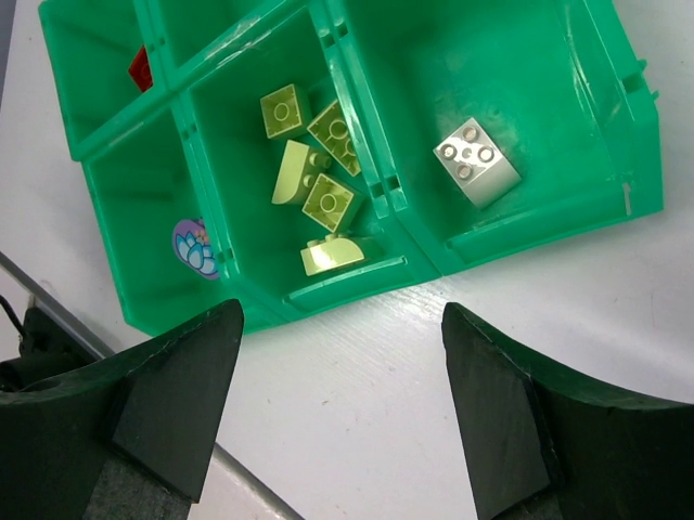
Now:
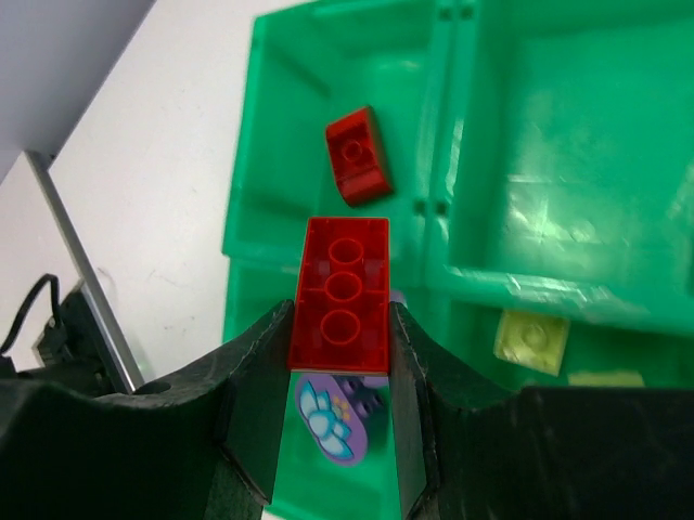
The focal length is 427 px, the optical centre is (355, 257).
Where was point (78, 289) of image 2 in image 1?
[33, 305]
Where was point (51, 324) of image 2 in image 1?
[21, 339]
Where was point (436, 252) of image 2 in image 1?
[167, 65]
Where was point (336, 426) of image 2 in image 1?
[204, 251]
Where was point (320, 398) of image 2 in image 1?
[188, 239]
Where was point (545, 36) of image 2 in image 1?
out of view
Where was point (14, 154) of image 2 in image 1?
out of view
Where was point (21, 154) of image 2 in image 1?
out of view
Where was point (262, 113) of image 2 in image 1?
[67, 63]
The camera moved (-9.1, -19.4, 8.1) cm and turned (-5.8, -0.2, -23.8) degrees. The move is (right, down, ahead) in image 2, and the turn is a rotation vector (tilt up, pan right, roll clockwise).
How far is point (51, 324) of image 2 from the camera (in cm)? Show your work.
Same point in image 1: (21, 339)
Lens distortion: small
Corrected for the turn = (21, 339) rotated by (5.8, 0.2, 23.8) degrees = (27, 155)
Parallax in y = 155 - 324 = -169 px
Pixels from centre = 155 - 257 = -102 px
Depth = (focal length * move down - pixels from centre * move ahead) / parallax = (427 * (-19.4) - (-102) * 8.1) / (-169) = (-8283.8 - (-826.2)) / (-169) = -7457.6 / (-169) = 44.1 cm
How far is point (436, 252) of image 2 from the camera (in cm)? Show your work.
Same point in image 1: (167, 65)
Lens distortion: small
Corrected for the turn = (167, 65) rotated by (5.8, 0.2, 23.8) degrees = (265, -53)
Parallax in y = -53 - 252 = -305 px
Pixels from centre = -53 - 257 = -310 px
Depth = (focal length * move down - pixels from centre * move ahead) / parallax = (427 * (-19.4) - (-310) * 8.1) / (-305) = (-8283.8 - (-2511)) / (-305) = -5772.8 / (-305) = 18.9 cm
